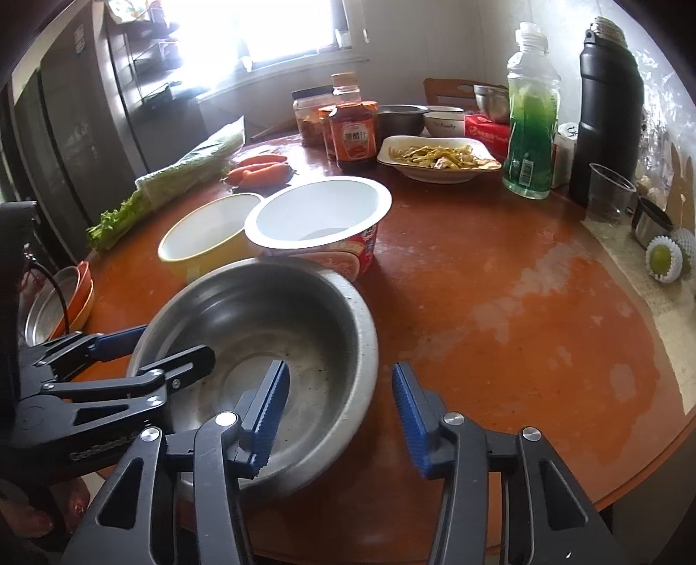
1. Distance from the spot at x=158, y=268 to the spot at x=131, y=217 (centimeters)?
23.7 cm
2. Camera-to-spot at x=131, y=217 range (centimeters)?
37.9 cm
3. How far does the spot at x=511, y=160 lie from the point of view of this shot (centimeters)?
25.4 cm
